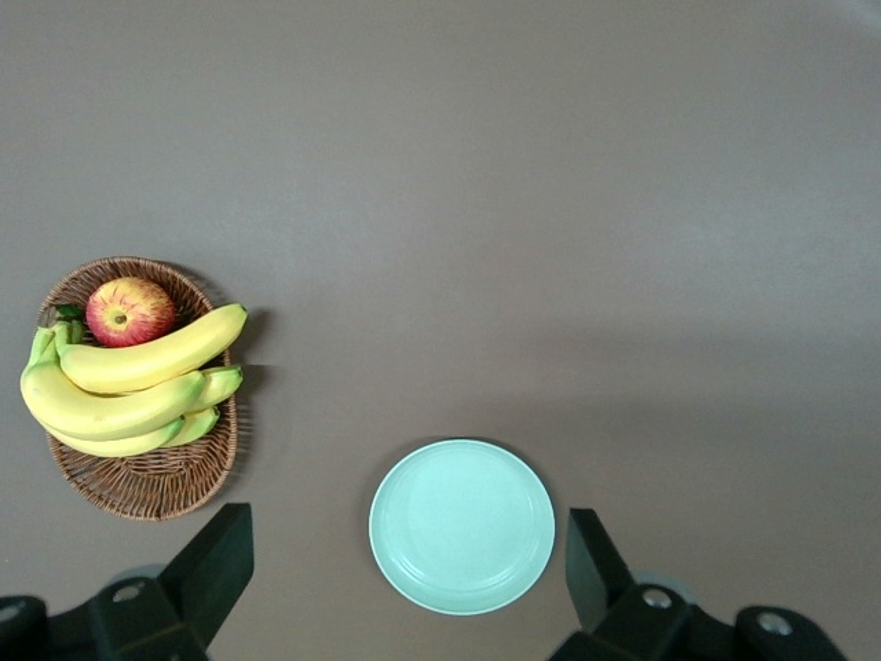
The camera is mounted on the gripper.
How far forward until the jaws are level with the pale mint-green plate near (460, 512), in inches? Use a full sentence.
To be level with the pale mint-green plate near (460, 512), the gripper must still advance 16.3 in.
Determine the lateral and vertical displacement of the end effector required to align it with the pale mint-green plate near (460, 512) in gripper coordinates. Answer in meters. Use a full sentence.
It's 0.027 m to the right and 0.170 m down in the gripper's frame.
